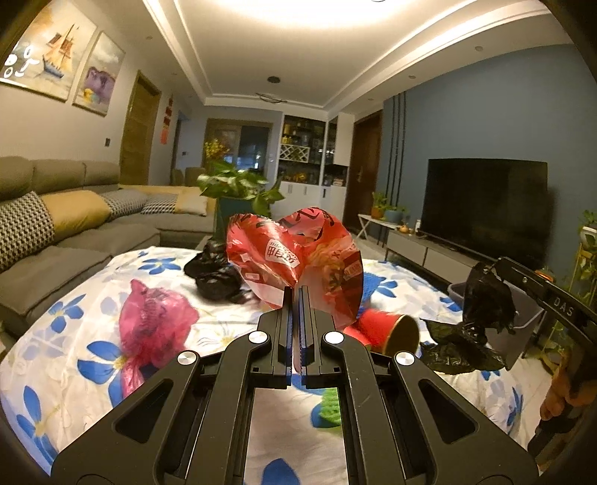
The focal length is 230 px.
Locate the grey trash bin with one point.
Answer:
(522, 328)

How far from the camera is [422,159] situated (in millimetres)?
2394

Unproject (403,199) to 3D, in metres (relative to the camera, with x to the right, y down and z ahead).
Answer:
(1.442, -0.532, 2.811)

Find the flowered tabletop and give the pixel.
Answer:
(93,298)

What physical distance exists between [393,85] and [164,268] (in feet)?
11.741

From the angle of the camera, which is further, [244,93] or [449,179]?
[244,93]

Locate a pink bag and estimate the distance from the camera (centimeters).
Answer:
(153, 328), 17.3 centimeters

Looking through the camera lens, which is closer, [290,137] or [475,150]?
[475,150]

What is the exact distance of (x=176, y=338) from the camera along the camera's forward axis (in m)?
0.189

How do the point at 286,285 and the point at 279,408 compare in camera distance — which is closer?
the point at 286,285

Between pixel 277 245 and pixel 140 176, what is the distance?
11.681 feet

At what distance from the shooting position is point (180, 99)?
3481 mm

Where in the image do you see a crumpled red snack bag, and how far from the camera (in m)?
(294, 257), 0.131 m

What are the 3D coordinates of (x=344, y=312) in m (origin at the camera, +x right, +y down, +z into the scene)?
(0.033, 0.051, 0.148)

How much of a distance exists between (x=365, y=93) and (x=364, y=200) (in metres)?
1.904

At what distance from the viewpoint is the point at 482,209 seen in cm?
144.7

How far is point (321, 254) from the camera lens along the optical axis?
0.473 feet

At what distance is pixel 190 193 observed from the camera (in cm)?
209.3

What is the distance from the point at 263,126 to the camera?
15.352 ft

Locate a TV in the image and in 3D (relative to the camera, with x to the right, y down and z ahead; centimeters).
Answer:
(485, 205), at (158.2, -27.4, 141.2)

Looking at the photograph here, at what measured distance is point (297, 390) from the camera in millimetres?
201

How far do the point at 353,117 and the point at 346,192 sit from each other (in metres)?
1.663

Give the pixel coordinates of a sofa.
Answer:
(75, 231)
